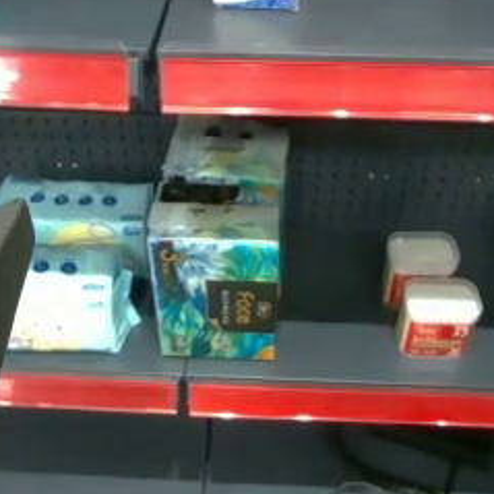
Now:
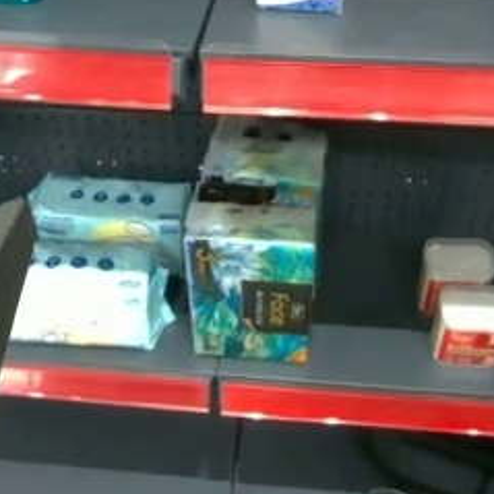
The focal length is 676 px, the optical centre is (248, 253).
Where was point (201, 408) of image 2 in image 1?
[170, 409]
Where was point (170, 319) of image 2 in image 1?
[136, 321]
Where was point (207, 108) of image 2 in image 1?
[167, 108]
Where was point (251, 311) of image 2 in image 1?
[217, 310]
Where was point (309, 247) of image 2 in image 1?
[273, 244]
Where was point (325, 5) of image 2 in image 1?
[282, 2]
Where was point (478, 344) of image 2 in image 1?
[443, 335]
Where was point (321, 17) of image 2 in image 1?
[279, 15]
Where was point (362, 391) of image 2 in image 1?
[331, 387]
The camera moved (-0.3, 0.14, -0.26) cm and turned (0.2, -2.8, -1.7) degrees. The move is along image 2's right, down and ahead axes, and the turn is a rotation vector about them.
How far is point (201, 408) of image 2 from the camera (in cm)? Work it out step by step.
Same point in image 1: (170, 409)
Lens distortion: small
With the camera's turn undone = (170, 409) rotated by (-0.2, 2.8, 1.7) degrees = (199, 409)
Parallax in x = 199 - 201 = -2 px, too small to triangulate
Depth by eye ~ 77.4 cm
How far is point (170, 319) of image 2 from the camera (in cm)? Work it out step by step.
Same point in image 1: (136, 321)
Lens distortion: small
With the camera's turn undone = (136, 321) rotated by (-0.2, 2.8, 1.7) degrees = (168, 320)
Parallax in x = 168 - 170 = -2 px, too small to triangulate
Depth by eye ~ 80.2 cm
